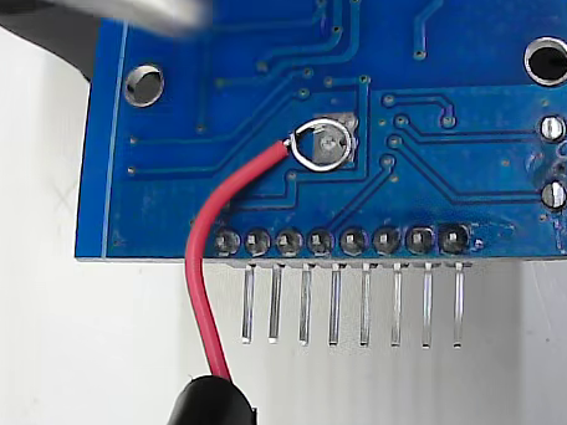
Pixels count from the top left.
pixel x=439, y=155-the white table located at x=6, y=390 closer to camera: Pixel x=439, y=155
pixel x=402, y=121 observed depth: 5 inches
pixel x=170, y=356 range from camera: 9 inches
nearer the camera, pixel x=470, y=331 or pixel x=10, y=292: Pixel x=470, y=331
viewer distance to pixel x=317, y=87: 6 inches
